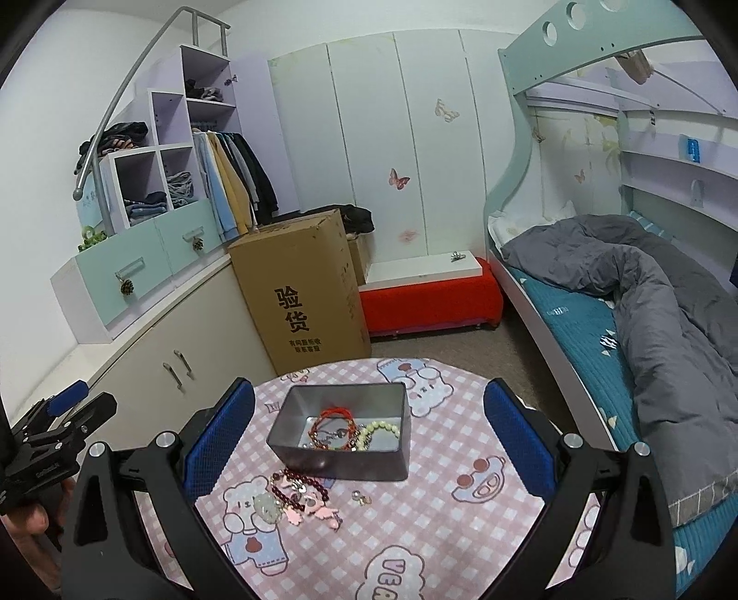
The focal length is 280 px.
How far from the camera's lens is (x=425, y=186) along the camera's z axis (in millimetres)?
1565

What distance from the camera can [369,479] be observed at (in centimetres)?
26.7

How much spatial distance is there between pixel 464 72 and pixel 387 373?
170.8 cm

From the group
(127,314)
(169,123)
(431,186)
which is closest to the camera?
(127,314)

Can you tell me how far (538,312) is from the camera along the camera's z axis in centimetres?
96.7

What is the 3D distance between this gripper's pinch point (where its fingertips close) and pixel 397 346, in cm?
152.5

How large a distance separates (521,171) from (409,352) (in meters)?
1.28

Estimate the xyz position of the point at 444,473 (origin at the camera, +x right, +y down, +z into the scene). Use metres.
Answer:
(0.083, 0.187, 0.260)

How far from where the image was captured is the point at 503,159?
1.41m

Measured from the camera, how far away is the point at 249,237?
45.24 inches

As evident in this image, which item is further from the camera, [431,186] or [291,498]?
[431,186]

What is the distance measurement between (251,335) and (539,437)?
1.32 metres

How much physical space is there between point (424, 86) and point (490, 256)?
43.24 inches

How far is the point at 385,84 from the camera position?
4.223 feet

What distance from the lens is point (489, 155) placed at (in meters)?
1.42

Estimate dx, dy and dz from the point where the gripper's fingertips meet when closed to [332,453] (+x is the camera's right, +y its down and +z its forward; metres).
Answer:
(-0.035, 0.111, 0.118)

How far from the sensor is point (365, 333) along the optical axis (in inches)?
60.27

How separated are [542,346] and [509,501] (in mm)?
910

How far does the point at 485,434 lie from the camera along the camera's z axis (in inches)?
11.43

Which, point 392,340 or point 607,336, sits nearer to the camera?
point 607,336

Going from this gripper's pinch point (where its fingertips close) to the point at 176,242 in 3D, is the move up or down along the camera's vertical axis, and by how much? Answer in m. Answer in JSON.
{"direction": "up", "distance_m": 0.270}

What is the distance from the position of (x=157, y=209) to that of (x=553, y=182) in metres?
2.10

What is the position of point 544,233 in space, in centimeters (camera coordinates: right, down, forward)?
(93.6, -35.6, 127.8)

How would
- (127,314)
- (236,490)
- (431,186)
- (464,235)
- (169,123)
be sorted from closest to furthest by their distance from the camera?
1. (236,490)
2. (127,314)
3. (169,123)
4. (431,186)
5. (464,235)

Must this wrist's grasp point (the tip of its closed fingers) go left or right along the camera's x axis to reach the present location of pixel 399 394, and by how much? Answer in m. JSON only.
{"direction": "right", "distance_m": 0.036}

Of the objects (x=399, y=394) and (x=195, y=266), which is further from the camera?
(x=195, y=266)

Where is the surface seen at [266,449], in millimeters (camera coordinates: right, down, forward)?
(-137, 201, 331)
